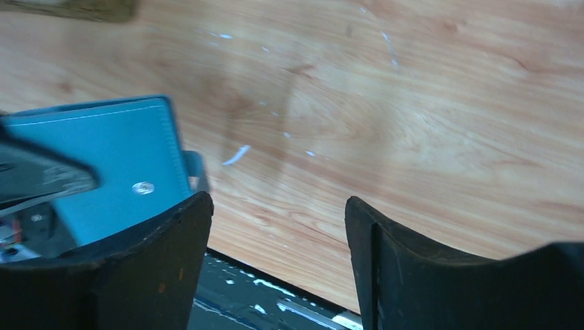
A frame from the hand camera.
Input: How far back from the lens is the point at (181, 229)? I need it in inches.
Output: 4.3 inches
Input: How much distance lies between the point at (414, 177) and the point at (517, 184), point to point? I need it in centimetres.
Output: 7.4 centimetres
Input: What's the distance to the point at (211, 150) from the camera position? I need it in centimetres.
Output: 28.7 centimetres
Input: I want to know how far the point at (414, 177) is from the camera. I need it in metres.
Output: 0.241 metres
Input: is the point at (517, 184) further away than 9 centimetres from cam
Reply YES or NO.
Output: YES
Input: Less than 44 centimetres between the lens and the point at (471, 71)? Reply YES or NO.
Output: YES
